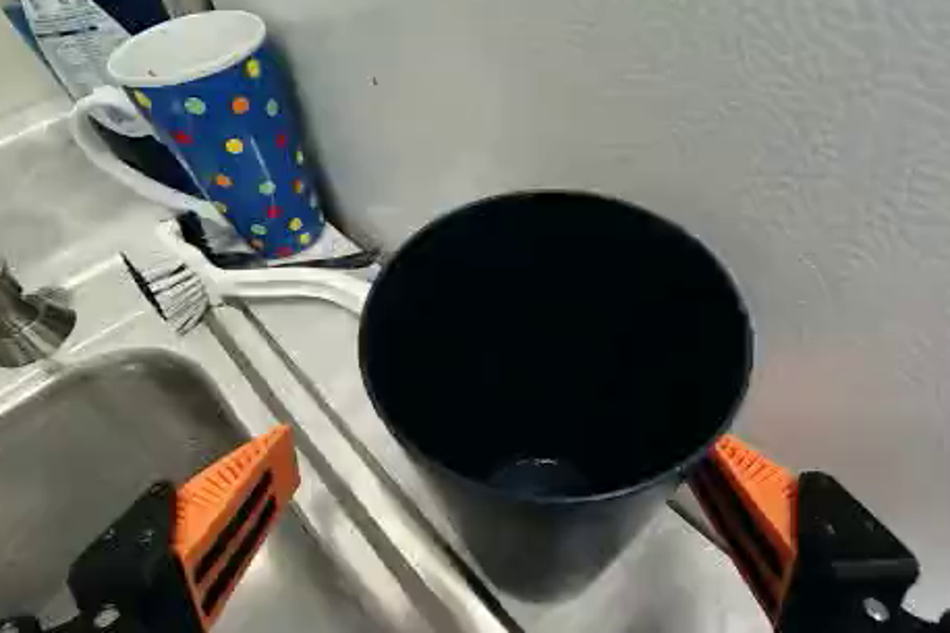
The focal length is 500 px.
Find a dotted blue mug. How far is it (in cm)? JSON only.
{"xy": [235, 146], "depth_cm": 29.4}
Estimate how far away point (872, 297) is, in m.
0.119
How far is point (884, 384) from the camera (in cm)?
12.9
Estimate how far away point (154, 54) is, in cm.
28.5
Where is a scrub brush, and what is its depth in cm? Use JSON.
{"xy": [270, 281], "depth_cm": 32.2}
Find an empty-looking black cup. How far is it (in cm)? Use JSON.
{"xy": [554, 347], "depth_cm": 17.9}
